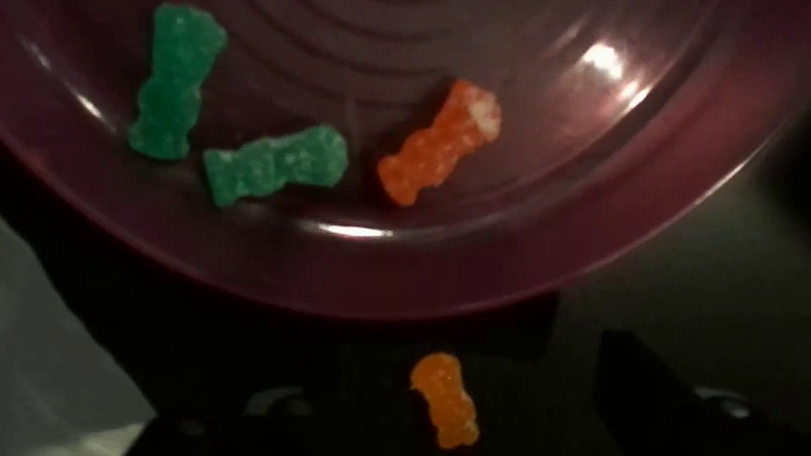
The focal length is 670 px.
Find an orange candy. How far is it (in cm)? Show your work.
Position in the image: (444, 402)
Edge pixels: (425, 408), (469, 393)
Apparent span = √((469 - 425)² + (408 - 393)²) = 46 px
Real span ≈ 1.2 cm
Distance = focal length × real span / apparent span = 670 × 1.2 / 46 = 17.5 cm
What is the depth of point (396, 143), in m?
0.148
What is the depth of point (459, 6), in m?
0.138
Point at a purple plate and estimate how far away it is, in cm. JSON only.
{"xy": [343, 278], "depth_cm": 14.6}
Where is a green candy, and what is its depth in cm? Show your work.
Position in the image: (177, 82)
Edge pixels: (162, 159), (194, 7)
Apparent span = √((194 - 162)² + (159 - 7)²) = 155 px
Real span ≈ 3.0 cm
Distance = focal length × real span / apparent span = 670 × 3.0 / 155 = 13.0 cm
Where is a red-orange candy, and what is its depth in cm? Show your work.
Position in the image: (441, 141)
Edge pixels: (387, 197), (492, 92)
Apparent span = √((492 - 387)² + (197 - 92)²) = 148 px
Real span ≈ 3.1 cm
Distance = focal length × real span / apparent span = 670 × 3.1 / 148 = 14.0 cm
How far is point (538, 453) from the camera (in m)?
0.196
